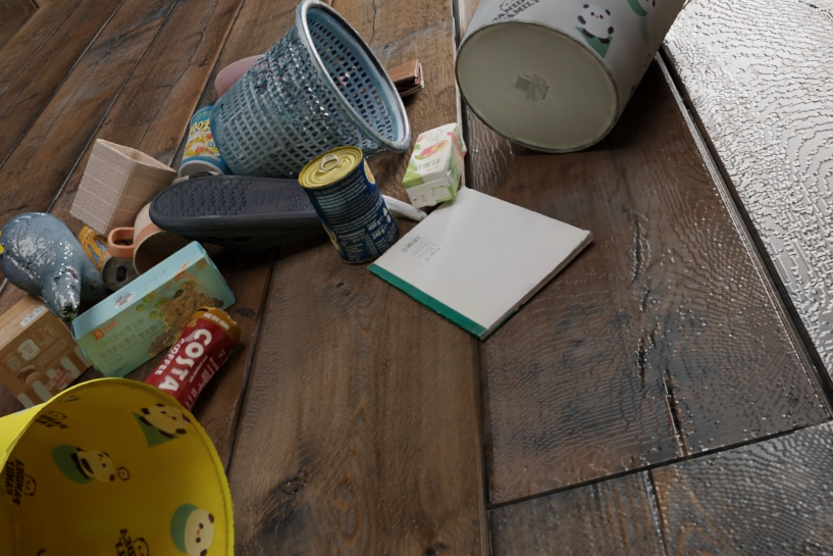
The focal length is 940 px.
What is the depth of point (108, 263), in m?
1.244
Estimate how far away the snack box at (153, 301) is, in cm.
107.7
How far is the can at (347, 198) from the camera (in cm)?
103.3
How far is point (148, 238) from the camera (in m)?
1.154
